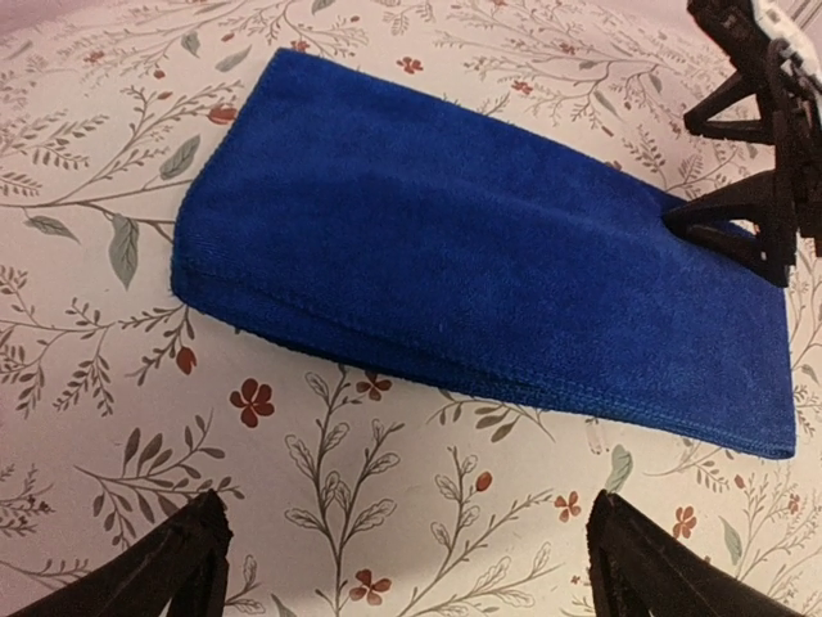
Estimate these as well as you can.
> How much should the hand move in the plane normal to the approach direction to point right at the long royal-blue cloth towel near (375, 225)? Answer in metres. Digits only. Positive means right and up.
[-0.014, 0.039]
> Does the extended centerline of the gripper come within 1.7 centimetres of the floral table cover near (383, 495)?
nope
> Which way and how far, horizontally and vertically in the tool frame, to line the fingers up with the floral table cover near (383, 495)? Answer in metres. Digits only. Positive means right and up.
[-0.009, -0.038]
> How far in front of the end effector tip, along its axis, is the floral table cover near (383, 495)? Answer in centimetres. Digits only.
4.0
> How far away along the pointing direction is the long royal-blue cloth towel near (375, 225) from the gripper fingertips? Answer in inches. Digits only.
4.4
